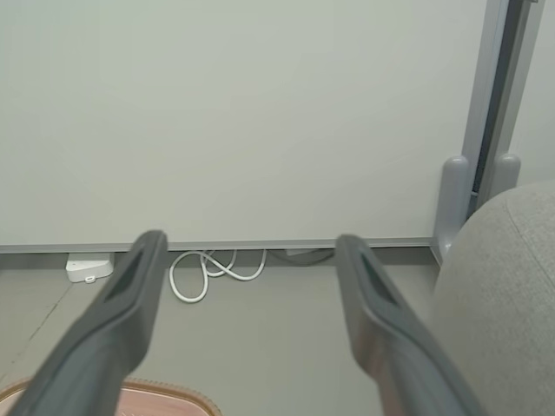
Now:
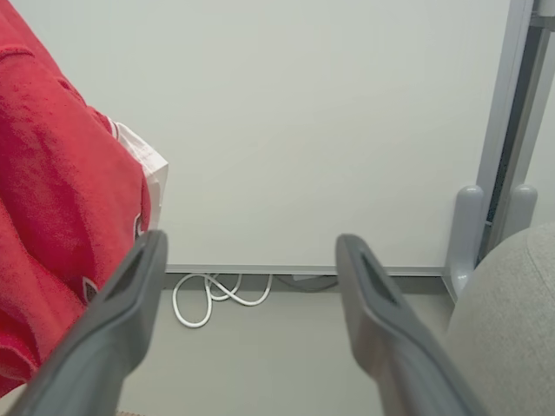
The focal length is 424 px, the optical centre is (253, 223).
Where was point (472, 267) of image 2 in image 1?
[456, 231]
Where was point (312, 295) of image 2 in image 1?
[305, 269]
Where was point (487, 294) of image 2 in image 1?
[469, 252]
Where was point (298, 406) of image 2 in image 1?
[294, 373]
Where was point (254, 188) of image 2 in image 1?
[247, 164]
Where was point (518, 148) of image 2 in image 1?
[501, 118]
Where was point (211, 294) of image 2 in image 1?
[207, 271]
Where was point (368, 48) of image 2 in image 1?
[354, 22]
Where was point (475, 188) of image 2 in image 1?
[461, 159]
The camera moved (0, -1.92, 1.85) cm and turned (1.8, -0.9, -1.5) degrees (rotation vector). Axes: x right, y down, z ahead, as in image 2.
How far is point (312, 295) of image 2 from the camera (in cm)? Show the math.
Same point in image 1: (305, 269)
Lens distortion: small
Corrected for the turn = (305, 269) rotated by (-1.8, 0.9, 1.5) degrees = (311, 284)
Parallax in y = 284 - 295 = -11 px
Pixels from centre = 284 - 223 = 61 px
Depth = (focal length * move down - pixels from centre * move ahead) / parallax = (424 * (-1.92) - 61 * 1.85) / (-11) = (-814.08 - 112.85) / (-11) = -926.93 / (-11) = 84.3 cm
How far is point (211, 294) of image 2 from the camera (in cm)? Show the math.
Same point in image 1: (207, 271)
Lens distortion: small
Corrected for the turn = (207, 271) rotated by (-1.8, 0.9, 1.5) degrees = (212, 283)
Parallax in y = 283 - 294 = -11 px
Pixels from centre = 283 - 223 = 60 px
Depth = (focal length * move down - pixels from centre * move ahead) / parallax = (424 * (-1.92) - 60 * 1.85) / (-11) = (-814.08 - 111) / (-11) = -925.08 / (-11) = 84.1 cm
